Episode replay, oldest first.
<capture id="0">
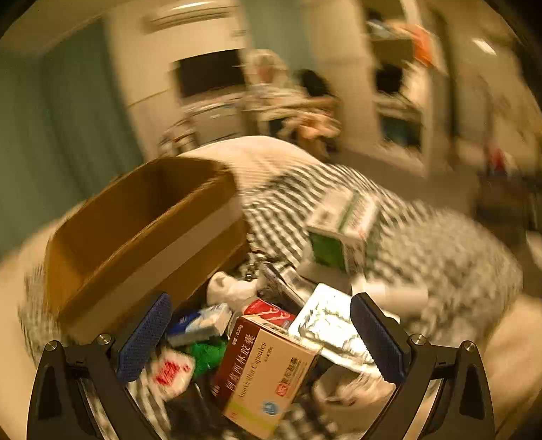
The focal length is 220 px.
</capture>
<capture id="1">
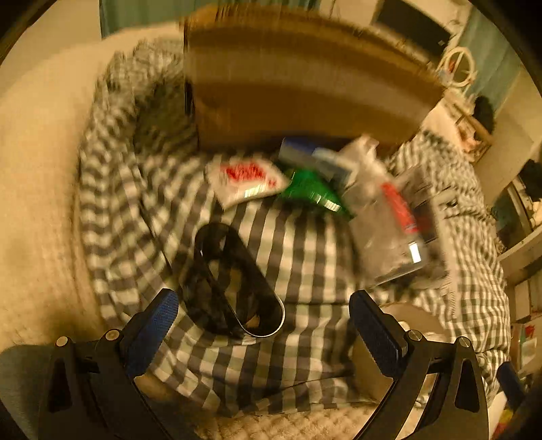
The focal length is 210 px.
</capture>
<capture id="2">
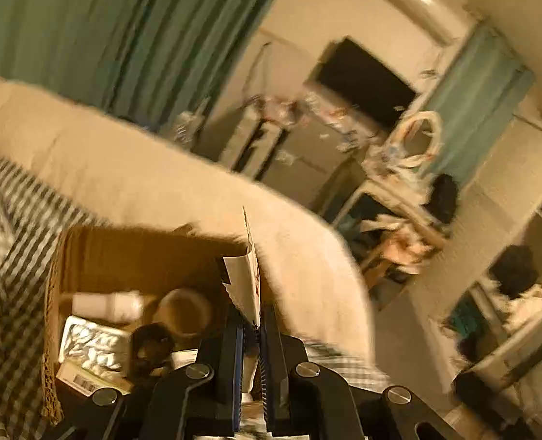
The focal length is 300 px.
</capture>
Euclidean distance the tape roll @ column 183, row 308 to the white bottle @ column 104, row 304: 12.7 cm
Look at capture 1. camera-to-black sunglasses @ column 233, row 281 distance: 14.1 cm
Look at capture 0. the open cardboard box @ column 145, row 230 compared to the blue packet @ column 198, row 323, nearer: The open cardboard box
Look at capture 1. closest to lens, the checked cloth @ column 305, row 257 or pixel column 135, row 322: Pixel column 135, row 322
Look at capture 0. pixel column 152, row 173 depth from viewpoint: 37.5 cm
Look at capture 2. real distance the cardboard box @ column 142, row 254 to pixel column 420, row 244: 184.9 cm
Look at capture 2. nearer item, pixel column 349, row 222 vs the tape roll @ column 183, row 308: The tape roll @ column 183, row 308
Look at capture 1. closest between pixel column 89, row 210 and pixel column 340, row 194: Pixel column 89, row 210
